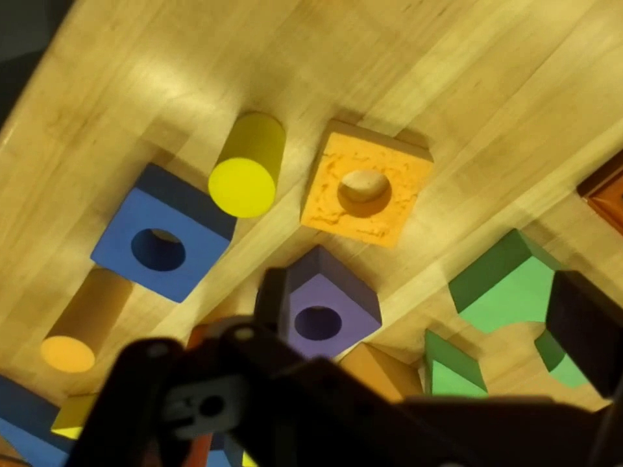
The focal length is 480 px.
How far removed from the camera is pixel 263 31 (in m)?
0.291

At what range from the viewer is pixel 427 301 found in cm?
41.2

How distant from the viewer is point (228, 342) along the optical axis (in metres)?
0.111

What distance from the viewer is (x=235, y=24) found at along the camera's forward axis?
29.0 centimetres

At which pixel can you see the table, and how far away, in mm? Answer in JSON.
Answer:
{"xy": [469, 78], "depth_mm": 303}

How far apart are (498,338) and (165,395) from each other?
15.80 inches

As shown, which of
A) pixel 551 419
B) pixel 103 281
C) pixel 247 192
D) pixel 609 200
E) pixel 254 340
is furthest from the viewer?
pixel 103 281

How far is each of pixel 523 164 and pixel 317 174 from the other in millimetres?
150

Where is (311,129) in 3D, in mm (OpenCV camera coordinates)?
(0, -71, 326)

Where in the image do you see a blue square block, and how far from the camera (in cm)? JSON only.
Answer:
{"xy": [202, 253], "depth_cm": 34.2}

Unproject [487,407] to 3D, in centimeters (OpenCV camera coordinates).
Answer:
(3.5, 3.4, 9.2)

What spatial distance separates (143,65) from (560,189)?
0.303 meters

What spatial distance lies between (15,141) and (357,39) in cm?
24.3

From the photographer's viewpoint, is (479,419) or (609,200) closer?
(479,419)

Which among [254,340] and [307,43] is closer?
[254,340]

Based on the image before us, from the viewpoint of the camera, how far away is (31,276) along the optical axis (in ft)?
1.332

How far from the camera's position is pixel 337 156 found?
1.028 ft

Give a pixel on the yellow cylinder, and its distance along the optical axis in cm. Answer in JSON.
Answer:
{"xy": [248, 167], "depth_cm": 26.3}

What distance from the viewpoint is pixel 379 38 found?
29.1 cm

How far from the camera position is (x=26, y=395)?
0.485 meters

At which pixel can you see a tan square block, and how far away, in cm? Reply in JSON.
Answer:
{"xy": [403, 190], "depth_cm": 32.6}

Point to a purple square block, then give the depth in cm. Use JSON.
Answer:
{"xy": [354, 318], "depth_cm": 37.2}
